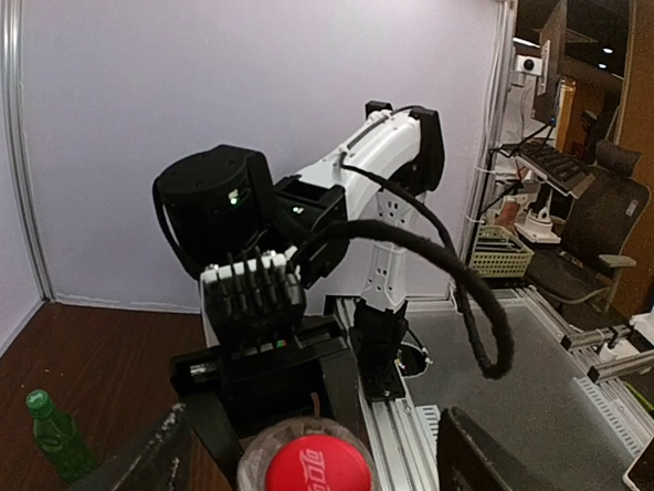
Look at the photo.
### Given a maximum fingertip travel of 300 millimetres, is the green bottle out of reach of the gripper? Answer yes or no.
Yes.

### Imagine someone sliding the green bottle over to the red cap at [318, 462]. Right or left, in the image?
Right.

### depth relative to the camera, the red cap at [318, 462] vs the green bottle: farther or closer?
Closer.

